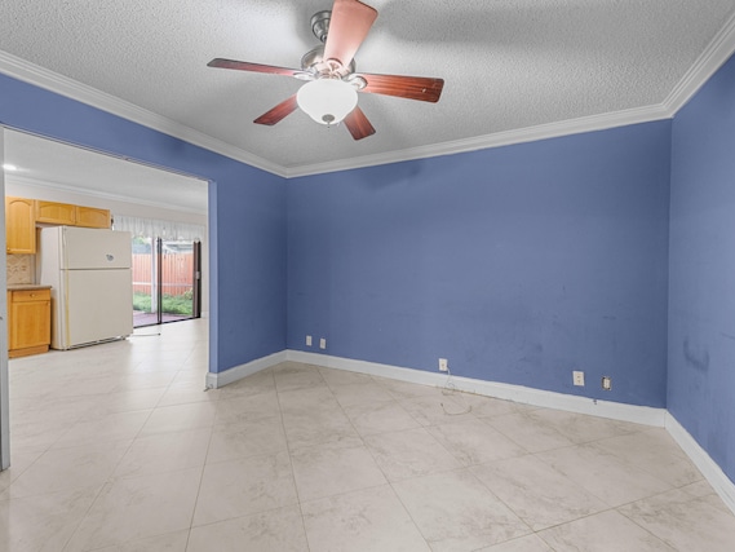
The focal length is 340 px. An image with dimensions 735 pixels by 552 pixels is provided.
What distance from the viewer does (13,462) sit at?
76.7 inches

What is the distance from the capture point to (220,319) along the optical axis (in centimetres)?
325

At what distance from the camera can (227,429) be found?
244 centimetres

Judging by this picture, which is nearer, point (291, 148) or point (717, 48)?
point (717, 48)

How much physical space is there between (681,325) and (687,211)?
76 centimetres

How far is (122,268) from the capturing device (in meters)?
5.09

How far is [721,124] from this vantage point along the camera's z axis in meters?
1.98

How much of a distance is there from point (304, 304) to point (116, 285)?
3219mm

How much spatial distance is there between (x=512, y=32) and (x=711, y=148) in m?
1.39

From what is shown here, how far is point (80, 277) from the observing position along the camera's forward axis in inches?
180

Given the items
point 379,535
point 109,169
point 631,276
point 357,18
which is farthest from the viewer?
point 109,169

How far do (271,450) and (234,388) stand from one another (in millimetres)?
1233

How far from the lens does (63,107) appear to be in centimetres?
208

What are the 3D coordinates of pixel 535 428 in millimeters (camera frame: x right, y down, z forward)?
(1239, 1135, 2601)

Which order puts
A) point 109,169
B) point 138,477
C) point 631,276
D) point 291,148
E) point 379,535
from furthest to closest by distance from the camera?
point 109,169, point 291,148, point 631,276, point 138,477, point 379,535

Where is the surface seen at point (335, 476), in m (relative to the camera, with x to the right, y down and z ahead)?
(-0.19, 1.16, 1.95)

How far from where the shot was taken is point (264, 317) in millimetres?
3817

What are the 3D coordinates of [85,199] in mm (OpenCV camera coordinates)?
(-4383, -1182, 5041)

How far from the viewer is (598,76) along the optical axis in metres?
2.21

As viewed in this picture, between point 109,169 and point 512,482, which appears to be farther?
point 109,169

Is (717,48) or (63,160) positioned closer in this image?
(717,48)

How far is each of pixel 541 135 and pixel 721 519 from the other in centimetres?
268

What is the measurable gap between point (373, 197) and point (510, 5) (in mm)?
2223
